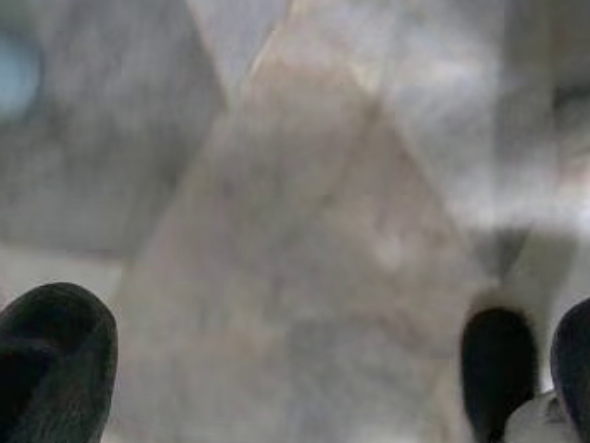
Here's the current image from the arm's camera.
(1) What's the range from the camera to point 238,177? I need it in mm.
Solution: 688 millimetres
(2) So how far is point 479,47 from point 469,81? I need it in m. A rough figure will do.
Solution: 0.03 metres
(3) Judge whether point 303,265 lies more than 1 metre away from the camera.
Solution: no
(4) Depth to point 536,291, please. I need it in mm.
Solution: 622 millimetres
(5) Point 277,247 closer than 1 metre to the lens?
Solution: yes
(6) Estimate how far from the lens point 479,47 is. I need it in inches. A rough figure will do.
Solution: 26 inches
